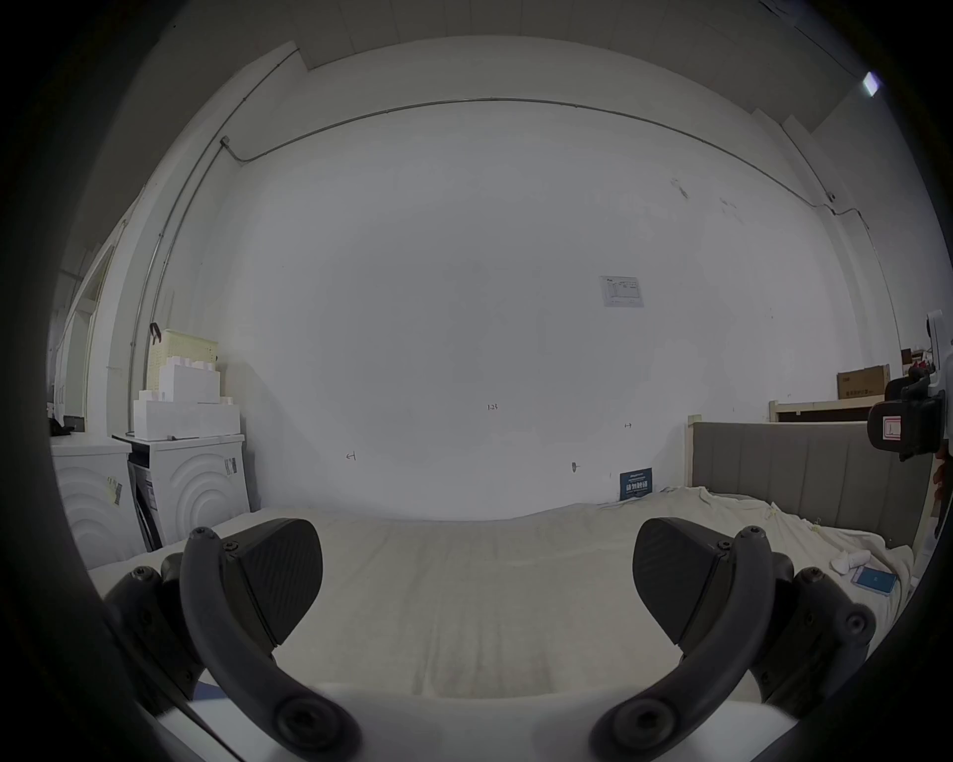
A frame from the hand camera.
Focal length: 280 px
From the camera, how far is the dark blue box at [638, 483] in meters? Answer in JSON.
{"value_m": 1.117}
